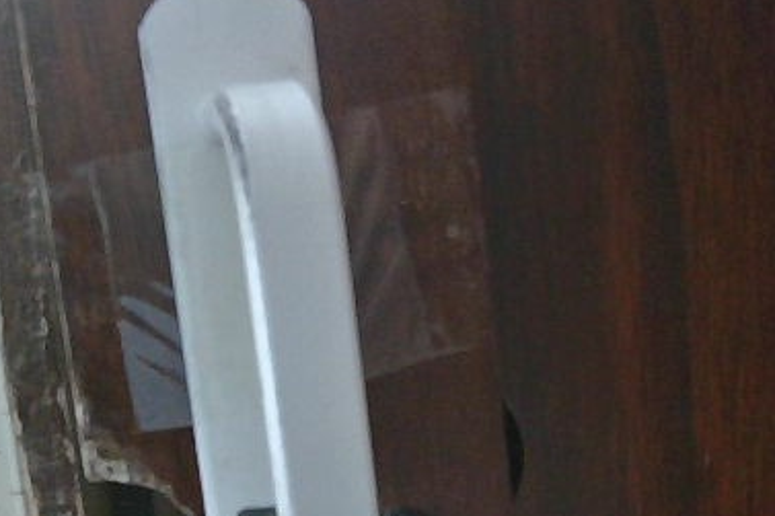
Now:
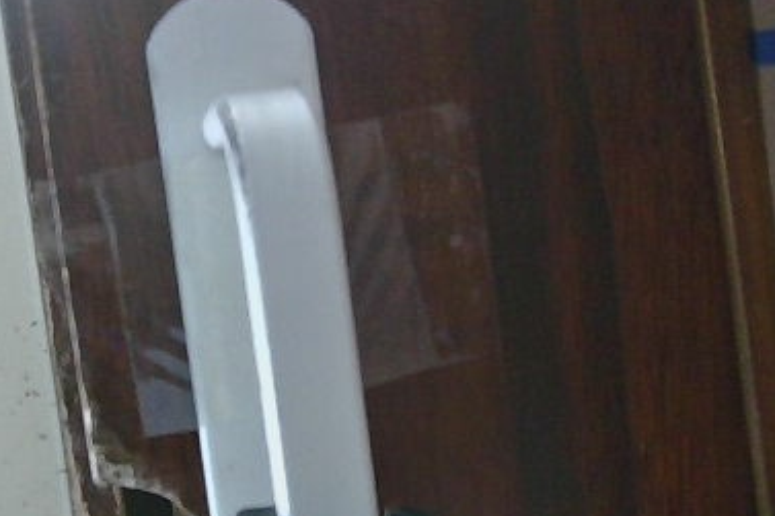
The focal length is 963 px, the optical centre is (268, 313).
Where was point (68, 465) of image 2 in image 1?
[24, 485]
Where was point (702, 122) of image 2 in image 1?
out of view
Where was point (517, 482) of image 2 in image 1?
[559, 501]
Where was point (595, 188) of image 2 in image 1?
[661, 150]
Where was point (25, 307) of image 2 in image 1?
out of view
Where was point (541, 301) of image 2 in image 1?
[593, 287]
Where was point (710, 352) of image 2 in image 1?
out of view
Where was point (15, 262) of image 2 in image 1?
out of view
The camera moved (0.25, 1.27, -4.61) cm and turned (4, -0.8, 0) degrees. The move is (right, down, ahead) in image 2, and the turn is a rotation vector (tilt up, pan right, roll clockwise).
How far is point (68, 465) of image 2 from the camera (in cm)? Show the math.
In image 1: (24, 485)
Lens distortion: small
Corrected for the turn = (24, 485) rotated by (-4, 0.8, 0) degrees = (35, 555)
Disparity in y = 555 - 465 = 90 px
Pixels from centre = 555 - 313 = 242 px
Depth = (focal length * move down - pixels from centre * move ahead) / disparity = (963 * 1.27 - 242 * (-4.61)) / 90 = (1223.01 - (-1115.62)) / 90 = 2338.63 / 90 = 26.0 cm
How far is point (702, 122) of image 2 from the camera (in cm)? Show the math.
In image 1: out of view, so can't triangulate
Estimated depth ~ 27.1 cm
